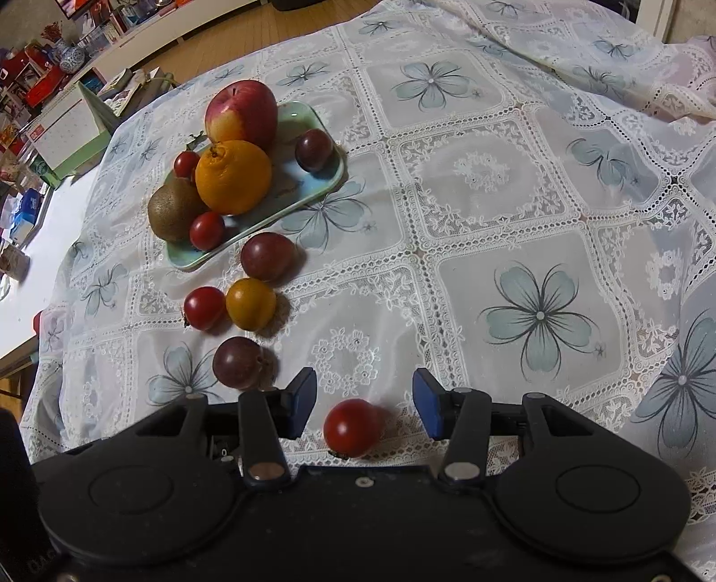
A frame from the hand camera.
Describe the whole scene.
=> A table is covered with a pale, sheer cloth patterned with lace and blue-grey flowers. A light green tray holds an apple, an orange fruit, a brown fruit and some small tomatoes, with more small round tomatoes lying on the cloth nearby. A black gripper is in the foreground, and a cluttered white surface and a wooden floor are visible behind the table.
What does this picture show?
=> A black gripper with blue-tipped fingers is over a table with a floral lace tablecloth, where fruit and small tomatoes sit on and around a green tray.
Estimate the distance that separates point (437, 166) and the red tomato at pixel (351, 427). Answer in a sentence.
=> The actual distance between point (437, 166) and the red tomato at pixel (351, 427) is close to 20.9 centimeters.
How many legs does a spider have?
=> A spider has eight legs.
